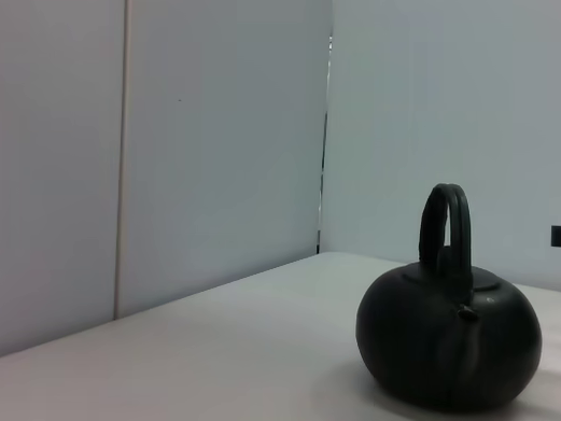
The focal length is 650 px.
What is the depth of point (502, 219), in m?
0.849
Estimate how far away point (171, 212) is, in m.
0.678
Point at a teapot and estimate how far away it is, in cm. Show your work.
Pixel: (448, 340)
Edges: (363, 359), (500, 277)
Apparent span = √((500 - 363)² + (359 - 277)²) = 160 px
Real span ≈ 11.6 cm
Distance from the camera = focal length · real span / apparent span = 650 · 11.6 / 160 = 47.1 cm
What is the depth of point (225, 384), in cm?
48.7
